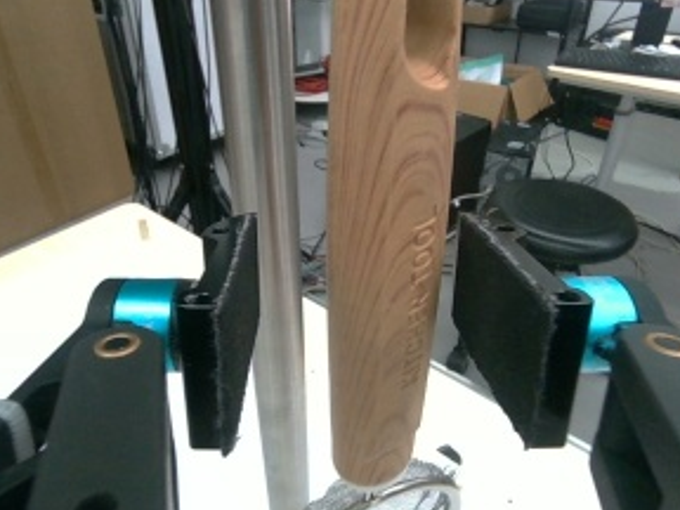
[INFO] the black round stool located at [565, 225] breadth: 10 inches
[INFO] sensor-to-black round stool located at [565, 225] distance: 43 inches
